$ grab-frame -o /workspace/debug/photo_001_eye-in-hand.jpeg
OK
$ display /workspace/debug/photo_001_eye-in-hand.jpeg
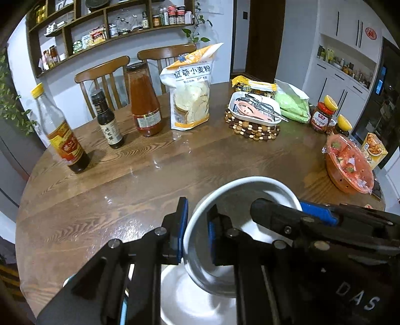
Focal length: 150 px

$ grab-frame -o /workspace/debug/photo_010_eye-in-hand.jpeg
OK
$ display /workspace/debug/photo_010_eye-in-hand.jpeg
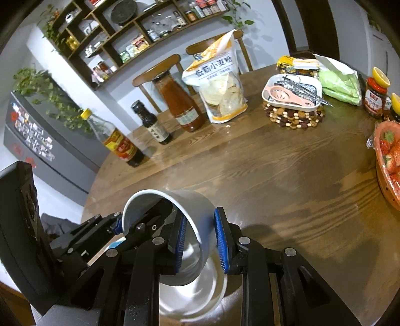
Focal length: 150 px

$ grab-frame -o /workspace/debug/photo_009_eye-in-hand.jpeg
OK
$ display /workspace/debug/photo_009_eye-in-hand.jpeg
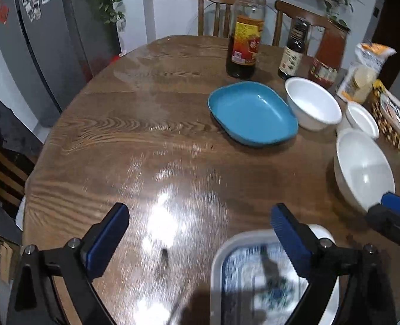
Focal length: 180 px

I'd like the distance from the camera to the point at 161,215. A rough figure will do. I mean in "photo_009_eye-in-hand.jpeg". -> 8 inches
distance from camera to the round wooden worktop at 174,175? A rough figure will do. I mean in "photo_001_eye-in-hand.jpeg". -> 12 inches
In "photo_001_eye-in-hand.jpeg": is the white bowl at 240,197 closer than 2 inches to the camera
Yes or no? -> No
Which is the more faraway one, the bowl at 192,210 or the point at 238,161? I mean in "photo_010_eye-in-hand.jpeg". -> The point at 238,161
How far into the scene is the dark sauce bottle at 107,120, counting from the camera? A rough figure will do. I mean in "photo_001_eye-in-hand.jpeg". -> 11 inches
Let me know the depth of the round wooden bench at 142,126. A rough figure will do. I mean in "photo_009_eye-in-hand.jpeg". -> 10 inches
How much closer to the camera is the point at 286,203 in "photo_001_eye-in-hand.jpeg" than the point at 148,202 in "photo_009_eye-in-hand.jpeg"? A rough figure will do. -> 4 inches
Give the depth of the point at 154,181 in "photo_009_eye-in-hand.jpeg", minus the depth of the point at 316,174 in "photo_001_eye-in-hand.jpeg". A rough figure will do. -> -3 inches
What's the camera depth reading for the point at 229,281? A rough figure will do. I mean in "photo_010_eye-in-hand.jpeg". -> 7 inches
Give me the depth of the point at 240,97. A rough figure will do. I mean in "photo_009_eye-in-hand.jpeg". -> 12 inches
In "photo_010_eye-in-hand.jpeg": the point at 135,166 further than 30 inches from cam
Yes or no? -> No
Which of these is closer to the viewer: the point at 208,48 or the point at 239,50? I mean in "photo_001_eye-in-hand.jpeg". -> The point at 208,48
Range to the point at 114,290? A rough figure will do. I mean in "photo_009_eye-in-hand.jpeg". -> 6 inches
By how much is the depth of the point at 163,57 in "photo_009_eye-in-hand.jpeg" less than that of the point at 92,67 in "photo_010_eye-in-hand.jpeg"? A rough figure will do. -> 20 inches
